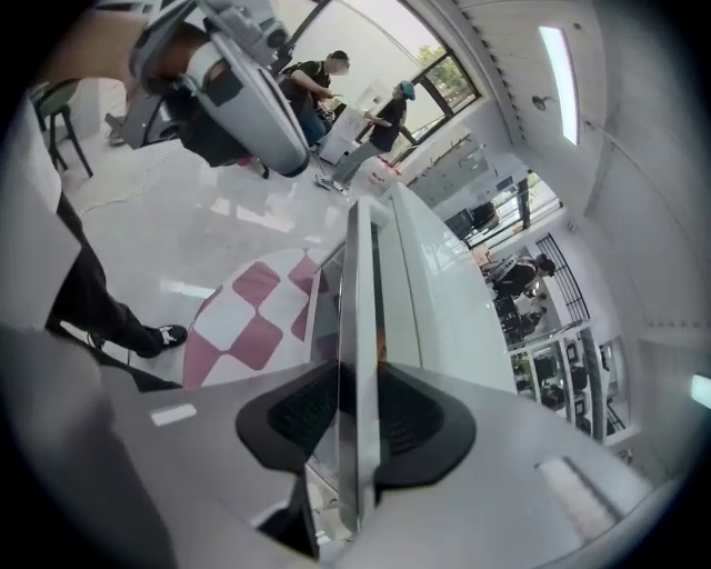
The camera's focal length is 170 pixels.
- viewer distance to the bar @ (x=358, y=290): 0.112 meters.
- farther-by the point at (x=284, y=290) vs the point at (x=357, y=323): 0.216 meters.
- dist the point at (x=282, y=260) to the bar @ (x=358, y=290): 0.290 meters.
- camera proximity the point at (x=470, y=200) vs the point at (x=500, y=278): The point at (x=500, y=278).
